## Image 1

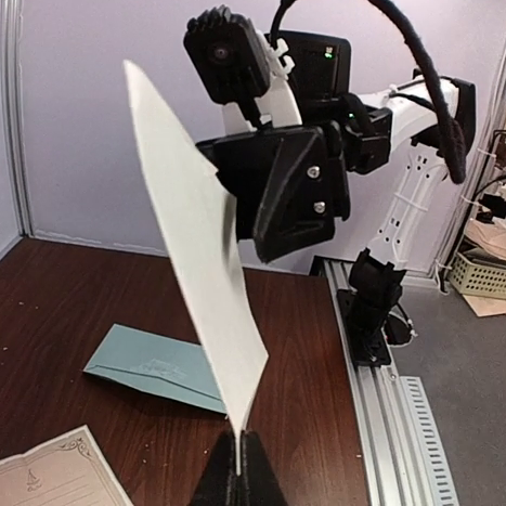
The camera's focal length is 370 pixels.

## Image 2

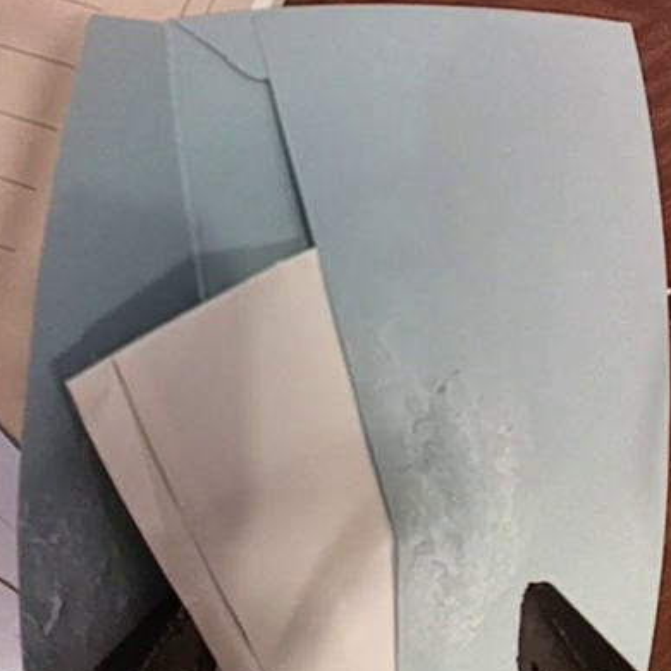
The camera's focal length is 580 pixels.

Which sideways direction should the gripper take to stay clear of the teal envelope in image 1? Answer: Right.
